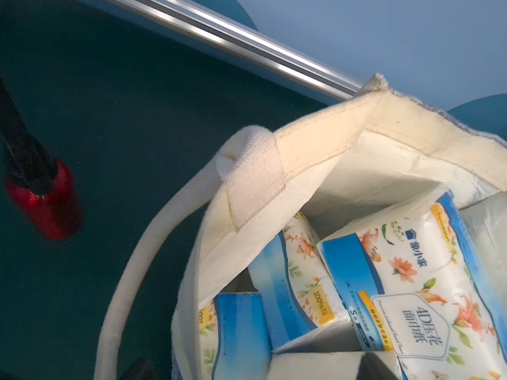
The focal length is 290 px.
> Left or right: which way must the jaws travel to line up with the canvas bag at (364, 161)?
Right
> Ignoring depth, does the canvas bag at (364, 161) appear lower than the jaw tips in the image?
No
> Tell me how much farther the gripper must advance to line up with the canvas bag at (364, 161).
13.5 cm
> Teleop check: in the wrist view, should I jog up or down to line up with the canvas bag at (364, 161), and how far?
1.0 cm up
